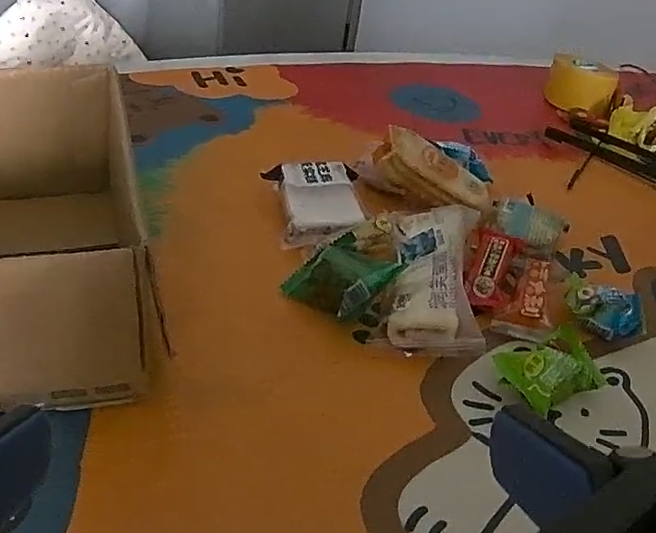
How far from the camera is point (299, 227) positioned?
442mm

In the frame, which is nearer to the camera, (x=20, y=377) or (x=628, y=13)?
(x=20, y=377)

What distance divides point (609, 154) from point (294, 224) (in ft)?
1.172

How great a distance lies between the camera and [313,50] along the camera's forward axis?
226.5 cm

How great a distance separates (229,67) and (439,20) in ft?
4.019

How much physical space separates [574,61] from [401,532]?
60.9 cm

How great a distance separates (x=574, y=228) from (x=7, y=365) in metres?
0.427

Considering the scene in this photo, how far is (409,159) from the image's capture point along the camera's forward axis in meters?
0.476

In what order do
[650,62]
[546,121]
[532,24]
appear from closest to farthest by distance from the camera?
[546,121]
[650,62]
[532,24]

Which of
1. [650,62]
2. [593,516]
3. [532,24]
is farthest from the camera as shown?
[532,24]

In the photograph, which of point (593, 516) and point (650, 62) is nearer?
point (593, 516)

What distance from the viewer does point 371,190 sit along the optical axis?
51.8 cm

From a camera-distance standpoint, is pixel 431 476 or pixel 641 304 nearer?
pixel 431 476

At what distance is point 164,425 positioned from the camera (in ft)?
1.054

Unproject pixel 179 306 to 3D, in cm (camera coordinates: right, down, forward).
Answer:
(-8.7, 2.4, 39.0)

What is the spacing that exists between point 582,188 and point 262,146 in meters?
0.286

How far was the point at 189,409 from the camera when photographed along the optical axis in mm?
333

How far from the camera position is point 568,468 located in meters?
0.104

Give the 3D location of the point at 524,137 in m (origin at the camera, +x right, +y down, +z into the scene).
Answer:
(0.196, -0.127, 0.644)

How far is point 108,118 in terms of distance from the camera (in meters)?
0.425

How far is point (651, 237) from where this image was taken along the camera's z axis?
0.529 meters

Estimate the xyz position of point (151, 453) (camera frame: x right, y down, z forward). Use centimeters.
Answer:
(-8.3, 9.0, 30.8)

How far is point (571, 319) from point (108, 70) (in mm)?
344
